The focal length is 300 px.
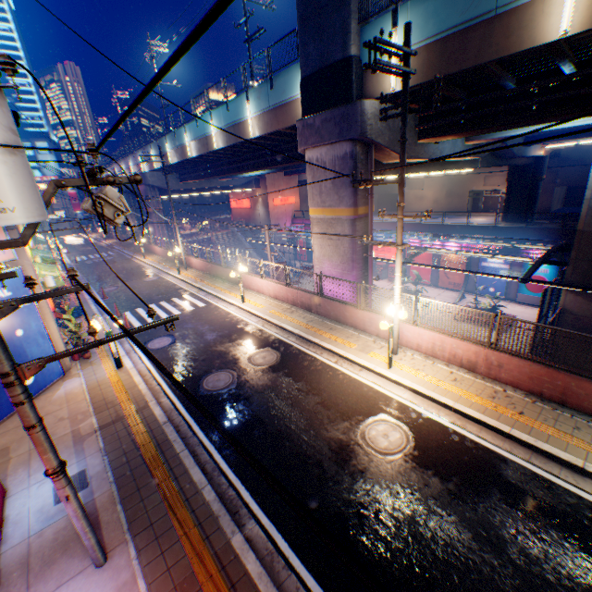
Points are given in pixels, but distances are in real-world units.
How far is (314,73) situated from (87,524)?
16486 mm

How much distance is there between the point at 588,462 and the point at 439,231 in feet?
95.2

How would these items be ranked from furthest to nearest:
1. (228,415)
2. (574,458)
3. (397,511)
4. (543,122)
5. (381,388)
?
1. (543,122)
2. (381,388)
3. (228,415)
4. (574,458)
5. (397,511)

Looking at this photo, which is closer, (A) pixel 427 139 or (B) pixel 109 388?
(B) pixel 109 388

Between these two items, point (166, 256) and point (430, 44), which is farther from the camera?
point (166, 256)

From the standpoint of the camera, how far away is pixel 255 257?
151ft

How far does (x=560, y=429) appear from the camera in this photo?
24.4ft

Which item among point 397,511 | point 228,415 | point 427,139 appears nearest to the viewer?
point 397,511

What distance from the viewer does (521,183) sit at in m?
32.8

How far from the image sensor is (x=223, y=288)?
20750mm

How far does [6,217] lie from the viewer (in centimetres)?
305

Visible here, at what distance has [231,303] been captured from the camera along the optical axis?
59.1ft

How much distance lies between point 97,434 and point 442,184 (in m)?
56.1

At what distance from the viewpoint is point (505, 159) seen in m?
26.5

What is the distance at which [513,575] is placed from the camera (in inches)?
198

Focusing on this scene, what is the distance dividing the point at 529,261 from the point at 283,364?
55.5 feet

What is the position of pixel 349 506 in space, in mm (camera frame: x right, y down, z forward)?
(1135, 4491, 6316)

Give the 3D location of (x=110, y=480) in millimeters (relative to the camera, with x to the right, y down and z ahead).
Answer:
(-4472, 4449, 7137)

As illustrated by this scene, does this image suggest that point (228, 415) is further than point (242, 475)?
Yes

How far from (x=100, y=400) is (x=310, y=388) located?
281 inches

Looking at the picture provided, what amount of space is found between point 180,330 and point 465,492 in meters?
13.3

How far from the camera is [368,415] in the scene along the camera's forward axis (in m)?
8.70

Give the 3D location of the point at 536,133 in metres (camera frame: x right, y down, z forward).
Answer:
(12.82, -8.67, 15.81)
